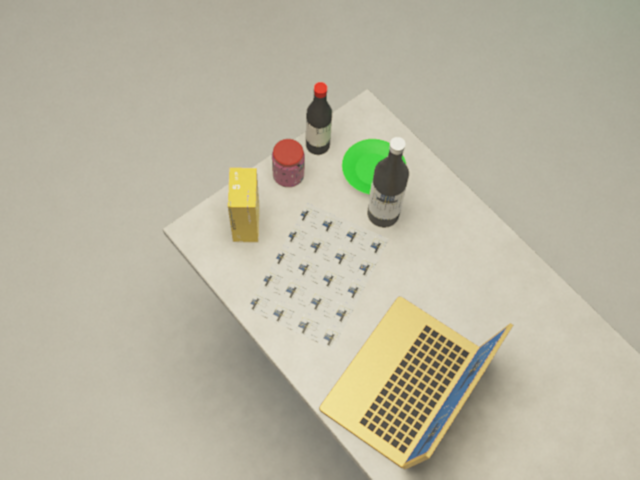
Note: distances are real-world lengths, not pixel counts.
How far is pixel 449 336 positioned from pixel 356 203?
0.382 meters

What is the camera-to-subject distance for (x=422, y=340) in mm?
1809

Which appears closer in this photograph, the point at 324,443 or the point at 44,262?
the point at 324,443

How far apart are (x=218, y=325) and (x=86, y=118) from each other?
898 millimetres

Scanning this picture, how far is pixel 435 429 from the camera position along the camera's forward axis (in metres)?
1.606

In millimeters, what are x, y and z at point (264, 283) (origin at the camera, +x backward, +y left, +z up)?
(-1869, 123, -97)

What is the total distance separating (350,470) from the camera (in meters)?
2.405

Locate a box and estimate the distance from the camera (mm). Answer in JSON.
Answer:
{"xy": [243, 204], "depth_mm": 1759}

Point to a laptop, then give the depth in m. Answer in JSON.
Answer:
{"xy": [408, 383], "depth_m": 1.766}

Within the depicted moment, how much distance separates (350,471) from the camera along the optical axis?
2404 millimetres

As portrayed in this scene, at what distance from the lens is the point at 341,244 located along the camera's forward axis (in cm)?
191.6

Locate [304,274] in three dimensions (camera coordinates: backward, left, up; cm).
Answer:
(-188.1, 3.5, -7.7)

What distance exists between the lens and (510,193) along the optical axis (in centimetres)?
281.8

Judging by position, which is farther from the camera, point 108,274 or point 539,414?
point 108,274

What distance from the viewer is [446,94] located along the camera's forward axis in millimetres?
2986

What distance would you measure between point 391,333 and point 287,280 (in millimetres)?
260

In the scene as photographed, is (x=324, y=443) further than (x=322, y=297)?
Yes

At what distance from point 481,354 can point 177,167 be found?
146.2cm

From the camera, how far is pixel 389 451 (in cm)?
170.4
